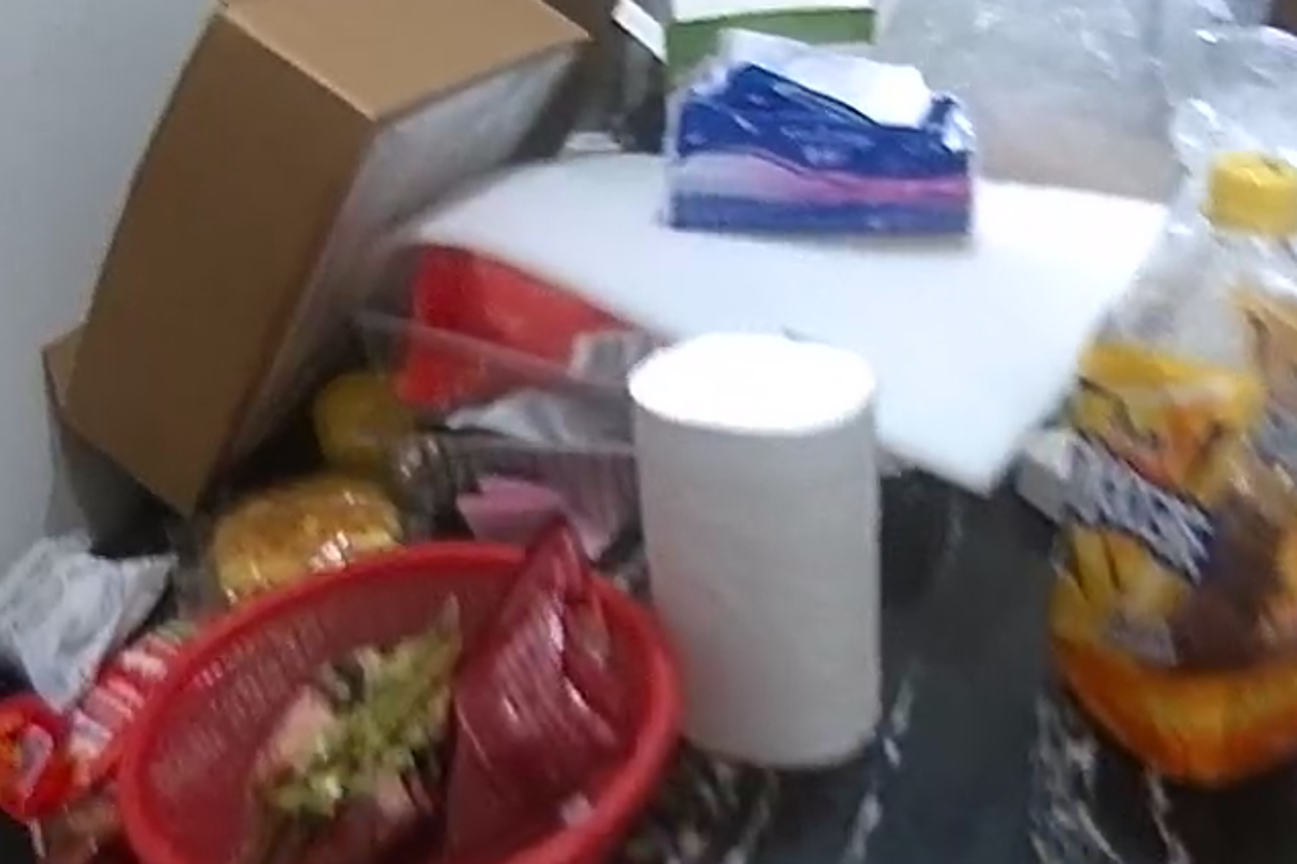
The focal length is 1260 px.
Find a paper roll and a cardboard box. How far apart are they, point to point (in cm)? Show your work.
Paper roll: at (754, 432), depth ≈ 35.5 cm
Cardboard box: at (368, 64), depth ≈ 45.1 cm
Gap across the image ≈ 23.2 cm
Depth gap = 45.1 - 35.5 = 9.6 cm
Distance = √(gap across the image² + depth gap²) = √(23.2² + 9.6²) = 25.1 cm
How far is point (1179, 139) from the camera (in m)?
0.499
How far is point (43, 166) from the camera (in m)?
0.506
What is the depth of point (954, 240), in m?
0.574
